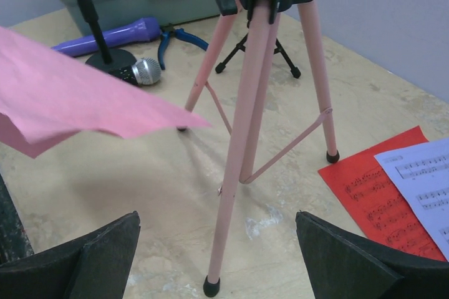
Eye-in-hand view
Depth to the red page, please. No need to be exact.
Answer: Depth: 415 mm.
Depth to the black-silver microphone, please. No need to be exact.
Answer: Depth: 502 mm.
Could you tell me how far to the left or right the red page is from the fingers? No need to be exact.
Answer: About 214 mm right.
If the gripper were to line up with the black-silver microphone, would it shift left or right?
Answer: Going by the photo, left.
